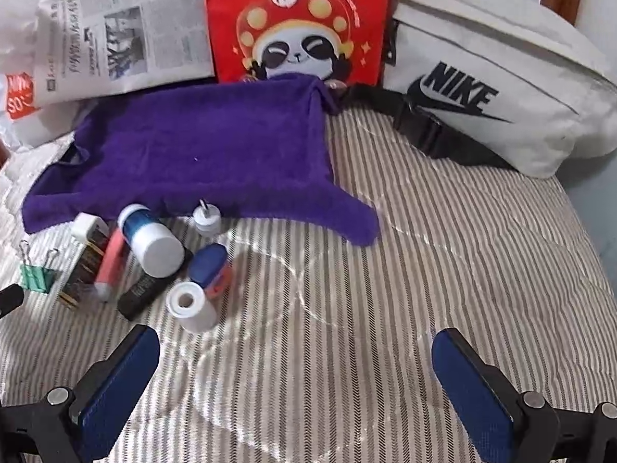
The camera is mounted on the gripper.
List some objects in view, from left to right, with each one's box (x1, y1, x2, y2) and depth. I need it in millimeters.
1. green binder clip: [20, 240, 59, 293]; 241 mm
2. purple towel: [22, 74, 379, 245]; 351 mm
3. pink tube: [94, 228, 127, 303]; 246 mm
4. black marker: [117, 248, 193, 321]; 237 mm
5. small white round object: [166, 281, 217, 334]; 218 mm
6. dark blue oval object: [188, 243, 228, 289]; 225 mm
7. small white round object: [193, 203, 222, 237]; 264 mm

